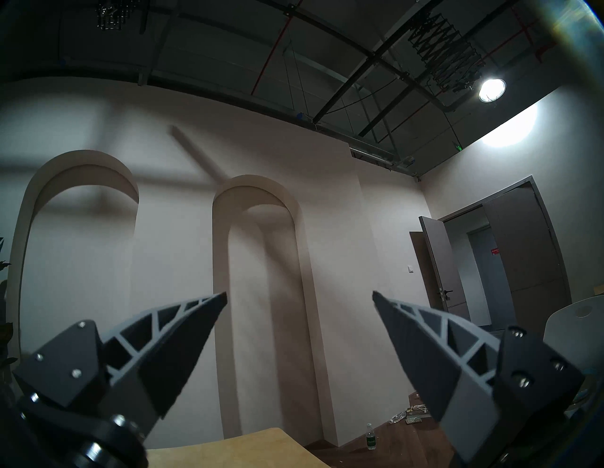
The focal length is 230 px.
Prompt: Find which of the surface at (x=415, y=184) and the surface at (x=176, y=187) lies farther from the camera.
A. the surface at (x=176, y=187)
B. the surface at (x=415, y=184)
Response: B.

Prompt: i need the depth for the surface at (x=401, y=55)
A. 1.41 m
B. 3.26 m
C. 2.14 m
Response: B.

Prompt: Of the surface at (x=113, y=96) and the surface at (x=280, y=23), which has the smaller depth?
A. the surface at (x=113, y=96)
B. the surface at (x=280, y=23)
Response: A.

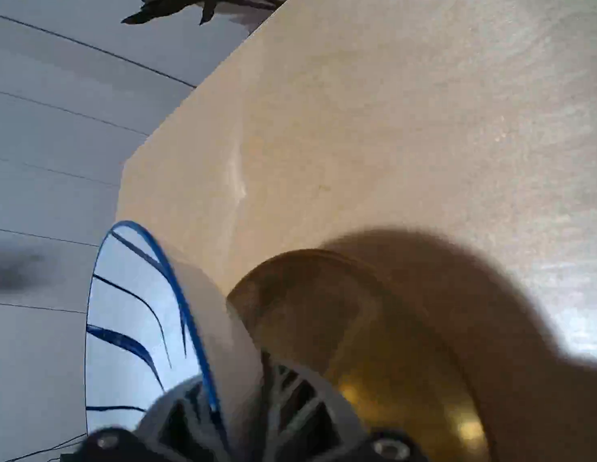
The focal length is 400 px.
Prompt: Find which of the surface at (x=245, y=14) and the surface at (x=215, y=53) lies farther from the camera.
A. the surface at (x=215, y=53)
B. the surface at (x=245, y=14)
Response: A.

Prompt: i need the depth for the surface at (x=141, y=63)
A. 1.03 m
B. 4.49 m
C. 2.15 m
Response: C.

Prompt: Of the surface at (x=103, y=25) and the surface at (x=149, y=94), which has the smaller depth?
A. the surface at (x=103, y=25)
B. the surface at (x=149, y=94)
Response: A.

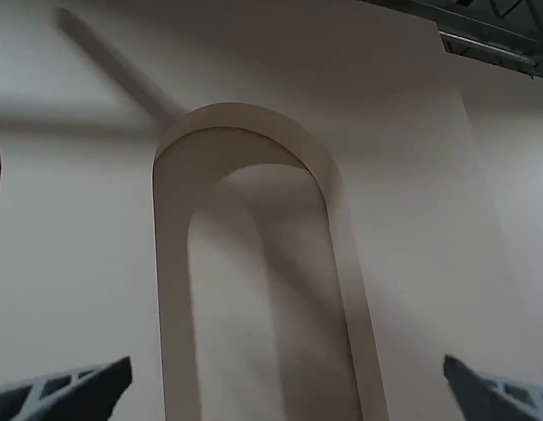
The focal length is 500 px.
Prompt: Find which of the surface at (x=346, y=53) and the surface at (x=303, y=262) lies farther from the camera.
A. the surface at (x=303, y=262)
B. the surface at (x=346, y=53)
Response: B.

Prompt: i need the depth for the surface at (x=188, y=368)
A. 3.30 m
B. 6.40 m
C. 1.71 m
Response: C.

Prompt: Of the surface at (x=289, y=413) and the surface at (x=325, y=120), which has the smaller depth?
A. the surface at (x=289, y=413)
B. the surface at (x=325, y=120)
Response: A.

